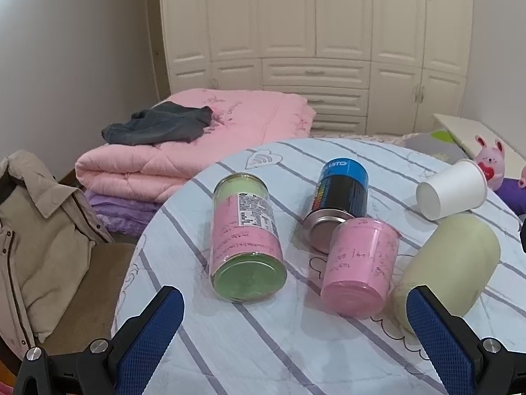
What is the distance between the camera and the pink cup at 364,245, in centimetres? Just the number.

21.0

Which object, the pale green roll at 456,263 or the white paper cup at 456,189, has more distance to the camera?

white paper cup

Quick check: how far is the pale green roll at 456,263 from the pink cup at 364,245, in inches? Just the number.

3.1

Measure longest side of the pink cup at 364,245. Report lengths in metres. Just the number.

0.084

